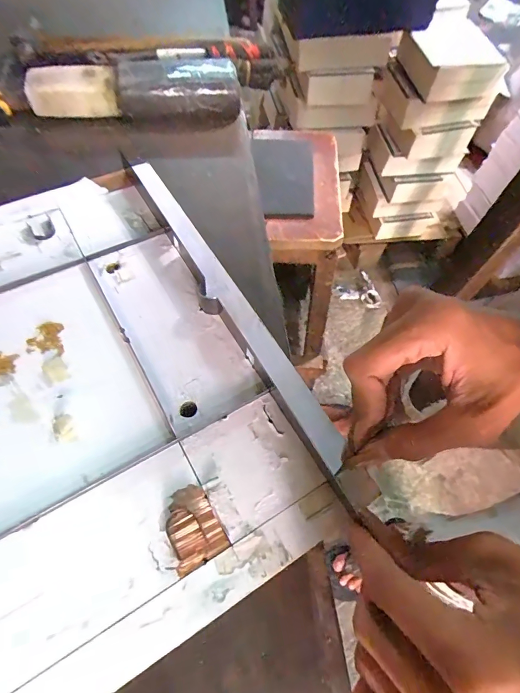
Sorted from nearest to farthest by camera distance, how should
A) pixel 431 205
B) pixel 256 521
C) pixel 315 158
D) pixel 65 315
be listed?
pixel 256 521 → pixel 65 315 → pixel 315 158 → pixel 431 205

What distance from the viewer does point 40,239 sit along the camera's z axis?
11.51 inches

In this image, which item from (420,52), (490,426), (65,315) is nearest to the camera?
(490,426)

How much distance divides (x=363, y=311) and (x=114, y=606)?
1.187 m

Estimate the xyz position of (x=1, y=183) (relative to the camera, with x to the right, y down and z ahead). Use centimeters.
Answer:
(-26.6, -16.8, 38.7)

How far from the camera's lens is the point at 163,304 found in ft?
0.898

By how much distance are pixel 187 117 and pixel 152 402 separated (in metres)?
0.333

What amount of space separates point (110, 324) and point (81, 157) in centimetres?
27.0

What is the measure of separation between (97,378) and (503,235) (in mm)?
831

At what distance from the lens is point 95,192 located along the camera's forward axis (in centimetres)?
32.3

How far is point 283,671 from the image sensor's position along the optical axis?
19.3 cm

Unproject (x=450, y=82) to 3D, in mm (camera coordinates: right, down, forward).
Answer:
(419, -581, 827)

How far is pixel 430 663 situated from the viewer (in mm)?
129

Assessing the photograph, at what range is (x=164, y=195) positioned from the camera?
1.096 ft

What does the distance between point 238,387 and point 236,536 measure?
8.7cm

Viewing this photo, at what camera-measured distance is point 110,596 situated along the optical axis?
0.616ft

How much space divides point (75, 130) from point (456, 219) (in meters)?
1.293

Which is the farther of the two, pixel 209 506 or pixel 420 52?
pixel 420 52

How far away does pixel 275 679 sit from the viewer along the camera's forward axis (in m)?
0.191

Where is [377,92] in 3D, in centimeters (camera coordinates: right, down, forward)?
(30.4, -65.5, 97.1)

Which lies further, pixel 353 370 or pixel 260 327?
pixel 260 327

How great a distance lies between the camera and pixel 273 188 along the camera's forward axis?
2.215 feet

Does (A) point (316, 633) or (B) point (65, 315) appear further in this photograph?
(B) point (65, 315)
